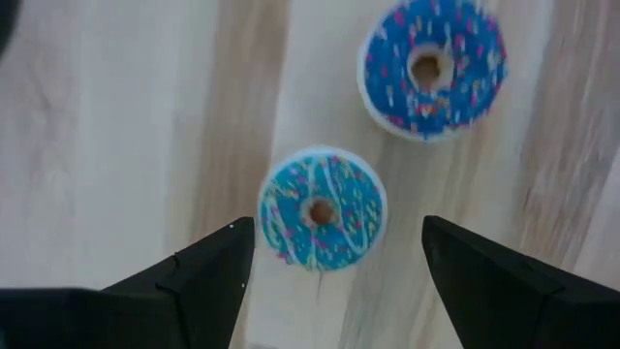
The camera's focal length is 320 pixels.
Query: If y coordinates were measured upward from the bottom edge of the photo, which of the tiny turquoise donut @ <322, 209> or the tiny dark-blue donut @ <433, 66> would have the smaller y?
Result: the tiny turquoise donut
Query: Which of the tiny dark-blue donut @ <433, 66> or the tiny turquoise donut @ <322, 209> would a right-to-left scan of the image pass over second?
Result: the tiny turquoise donut
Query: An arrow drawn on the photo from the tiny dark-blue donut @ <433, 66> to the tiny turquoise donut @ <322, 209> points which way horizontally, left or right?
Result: left
